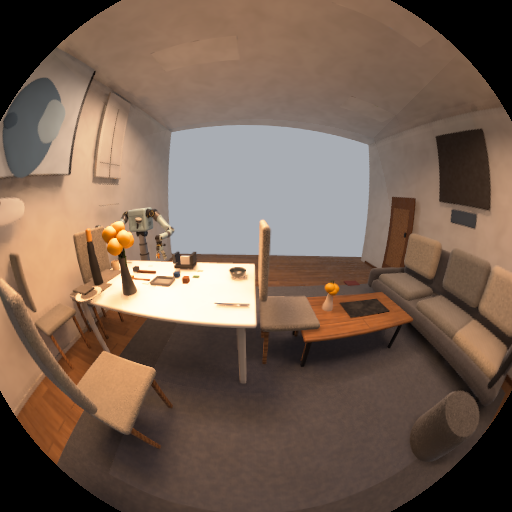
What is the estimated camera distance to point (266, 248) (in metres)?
1.006

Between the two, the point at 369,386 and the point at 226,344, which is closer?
the point at 369,386

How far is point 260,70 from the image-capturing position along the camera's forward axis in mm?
1376

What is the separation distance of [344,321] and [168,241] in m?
4.119

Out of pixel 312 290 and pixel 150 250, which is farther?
pixel 150 250

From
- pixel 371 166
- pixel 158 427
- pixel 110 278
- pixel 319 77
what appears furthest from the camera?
pixel 371 166

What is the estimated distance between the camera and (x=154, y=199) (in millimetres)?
3152

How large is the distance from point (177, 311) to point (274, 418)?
3.270ft

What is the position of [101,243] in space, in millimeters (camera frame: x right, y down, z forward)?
(-1622, -131, 1320)

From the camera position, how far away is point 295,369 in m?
1.273

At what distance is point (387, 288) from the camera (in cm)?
189.1

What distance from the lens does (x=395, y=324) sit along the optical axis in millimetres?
1121

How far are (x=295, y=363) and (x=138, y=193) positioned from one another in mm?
3500

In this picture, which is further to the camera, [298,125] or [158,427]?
[298,125]

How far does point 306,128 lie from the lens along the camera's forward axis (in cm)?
326.1

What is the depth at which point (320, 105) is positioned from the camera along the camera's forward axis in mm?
2142

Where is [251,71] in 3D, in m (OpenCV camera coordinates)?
(-0.061, -2.492, 1.400)

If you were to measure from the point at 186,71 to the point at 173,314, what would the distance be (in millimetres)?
2858

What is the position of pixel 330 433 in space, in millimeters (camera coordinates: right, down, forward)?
(499, 1189, 649)

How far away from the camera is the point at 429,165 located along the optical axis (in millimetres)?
1666

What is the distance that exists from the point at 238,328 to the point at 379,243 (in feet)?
13.428

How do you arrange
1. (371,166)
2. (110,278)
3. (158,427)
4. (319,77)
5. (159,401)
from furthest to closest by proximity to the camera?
(371,166) > (319,77) > (110,278) > (159,401) > (158,427)

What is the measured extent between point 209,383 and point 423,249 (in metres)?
2.979
